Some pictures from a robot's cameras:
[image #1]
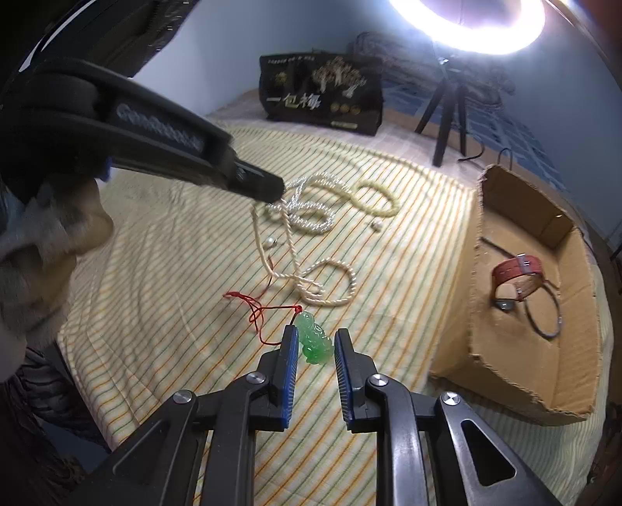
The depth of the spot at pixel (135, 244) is 0.236 m.
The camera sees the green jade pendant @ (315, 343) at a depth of 0.131 m.
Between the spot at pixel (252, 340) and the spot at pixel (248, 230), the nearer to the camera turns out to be the spot at pixel (252, 340).
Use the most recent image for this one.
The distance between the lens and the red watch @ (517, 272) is 0.141 m.
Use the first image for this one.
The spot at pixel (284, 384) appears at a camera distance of 0.077 m.
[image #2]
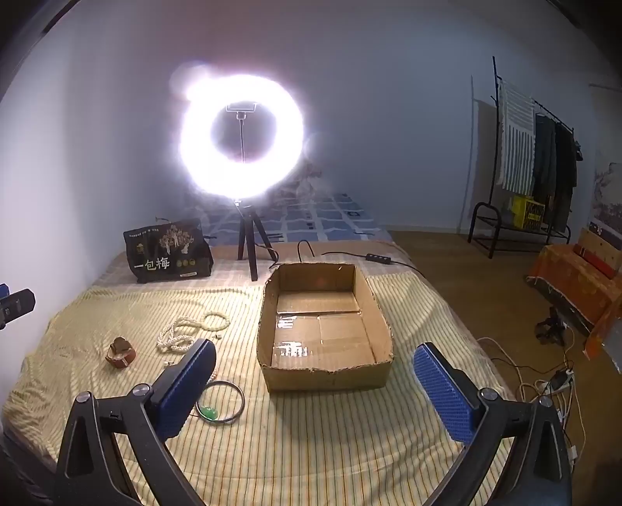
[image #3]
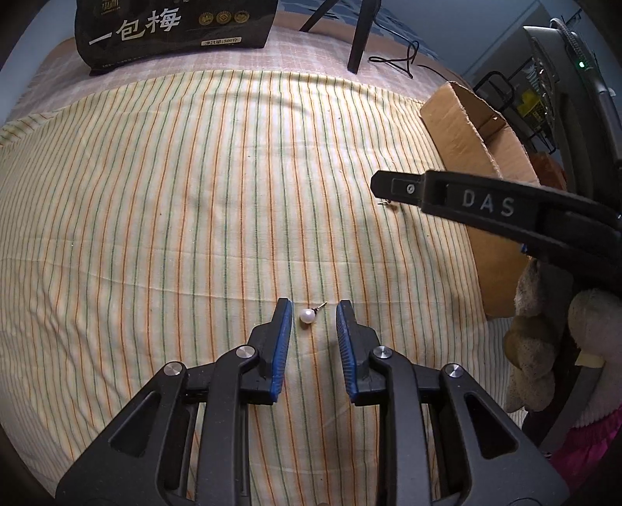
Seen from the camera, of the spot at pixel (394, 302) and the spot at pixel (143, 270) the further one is the spot at pixel (394, 302).
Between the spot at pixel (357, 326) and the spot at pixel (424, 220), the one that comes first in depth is the spot at pixel (357, 326).
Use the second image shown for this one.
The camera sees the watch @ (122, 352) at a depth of 0.316 m.
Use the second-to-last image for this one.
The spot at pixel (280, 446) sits 0.221 m from the camera.
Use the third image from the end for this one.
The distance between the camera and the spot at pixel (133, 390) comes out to 0.145 m.
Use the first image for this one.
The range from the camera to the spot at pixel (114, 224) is 0.259 m.
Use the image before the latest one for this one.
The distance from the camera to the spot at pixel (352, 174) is 1.724 m.
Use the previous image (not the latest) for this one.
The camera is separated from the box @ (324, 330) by 0.397 m.
